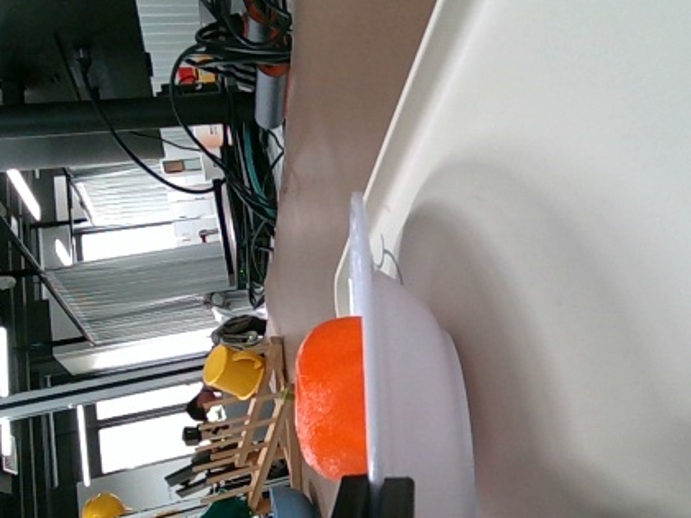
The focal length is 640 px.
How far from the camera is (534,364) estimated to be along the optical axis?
7.74 inches

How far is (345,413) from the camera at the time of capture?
0.23m

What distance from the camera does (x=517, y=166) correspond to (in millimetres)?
190

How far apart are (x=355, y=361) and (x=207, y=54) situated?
53.6 centimetres

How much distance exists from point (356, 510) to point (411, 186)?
175 mm

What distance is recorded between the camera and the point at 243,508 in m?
1.06

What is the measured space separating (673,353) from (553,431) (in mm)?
67

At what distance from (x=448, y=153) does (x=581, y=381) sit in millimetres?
105

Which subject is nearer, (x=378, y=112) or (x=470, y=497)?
(x=470, y=497)

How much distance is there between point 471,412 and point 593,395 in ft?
0.31

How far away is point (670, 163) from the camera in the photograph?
0.12m

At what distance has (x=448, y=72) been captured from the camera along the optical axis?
0.23m

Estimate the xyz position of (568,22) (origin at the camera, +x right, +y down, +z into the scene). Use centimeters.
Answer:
(5.6, -5.9, 15.4)

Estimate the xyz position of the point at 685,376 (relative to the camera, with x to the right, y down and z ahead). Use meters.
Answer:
(0.073, 0.025, 0.129)

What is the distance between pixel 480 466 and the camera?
0.836 feet

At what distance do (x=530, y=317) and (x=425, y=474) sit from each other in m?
0.06

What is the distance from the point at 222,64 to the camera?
2.130 feet

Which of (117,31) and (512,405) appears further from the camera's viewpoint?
(117,31)

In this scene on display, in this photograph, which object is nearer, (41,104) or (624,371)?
(624,371)

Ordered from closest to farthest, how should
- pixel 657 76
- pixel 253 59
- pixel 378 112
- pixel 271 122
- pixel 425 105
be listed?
pixel 657 76, pixel 425 105, pixel 378 112, pixel 253 59, pixel 271 122

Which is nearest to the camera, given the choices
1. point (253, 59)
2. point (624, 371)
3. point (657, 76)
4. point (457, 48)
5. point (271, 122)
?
point (657, 76)

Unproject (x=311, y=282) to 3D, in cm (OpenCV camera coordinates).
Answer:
(-3.3, 2.4, 64.7)

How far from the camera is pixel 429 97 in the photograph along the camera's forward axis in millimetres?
243
